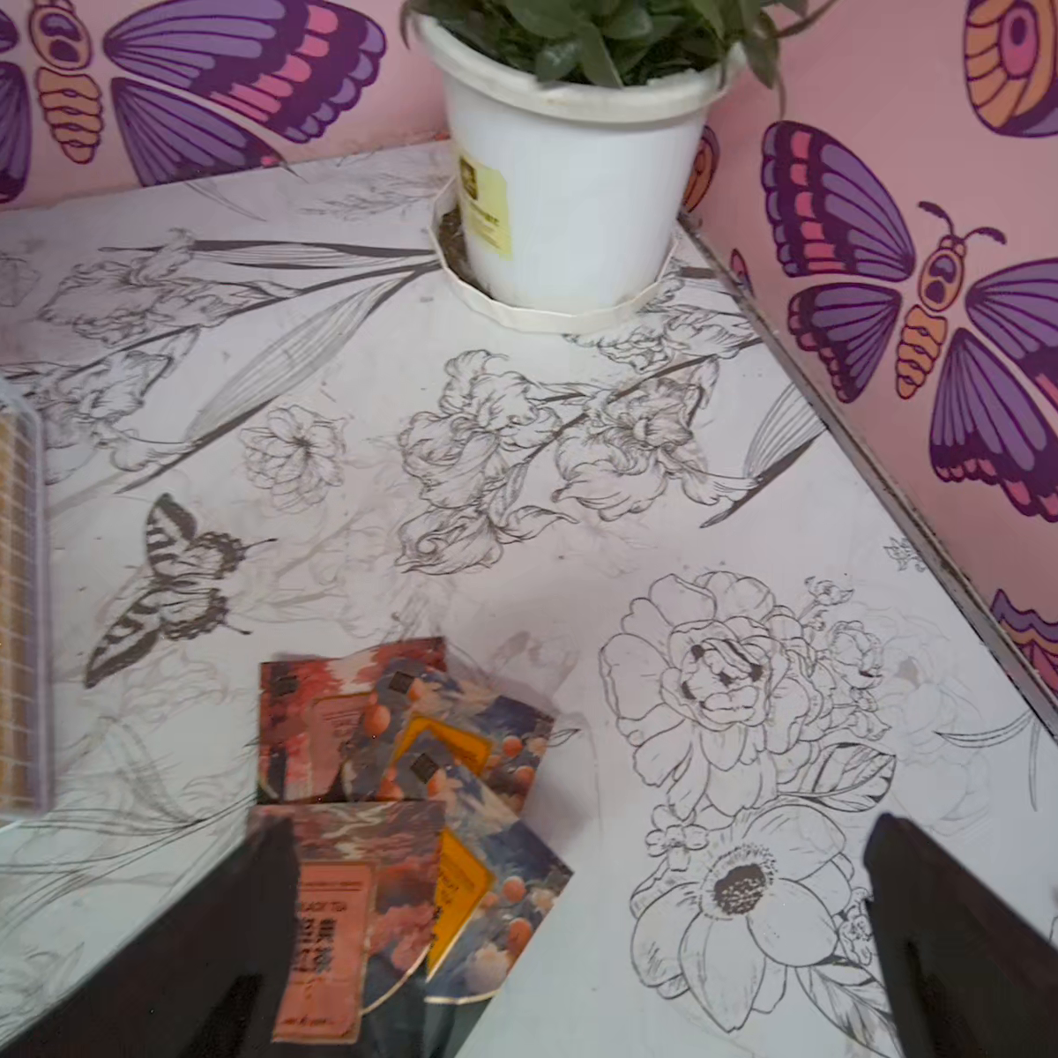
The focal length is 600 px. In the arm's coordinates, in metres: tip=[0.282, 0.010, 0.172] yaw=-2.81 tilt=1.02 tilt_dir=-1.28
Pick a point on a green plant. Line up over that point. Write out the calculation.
Green plant: pixel (589, 41)
Spot straight below the gripper: (555, 890)
Offset right in the image ≈ -0.001 m
Offset up in the image ≈ 0.251 m
Image right, in the arm's axes = (cos(yaw), sin(yaw)) = (cos(-2.81), sin(-2.81)) = (-0.946, -0.326)
Image up, in the arm's axes = (-sin(yaw), cos(yaw)) = (0.326, -0.946)
Move = offset right * image right + offset up * image up = -0.001 * (-0.946, -0.326) + 0.251 * (0.326, -0.946) = (0.083, -0.237) m
New position = tip + move = (0.282, 0.010) + (0.083, -0.237) = (0.365, -0.227) m
Distance to move = sqrt(0.083^2 + (-0.237)^2) = 0.251 m
Lined up before the move (within 0.02 m)? 0.251 >= 0.02, so no
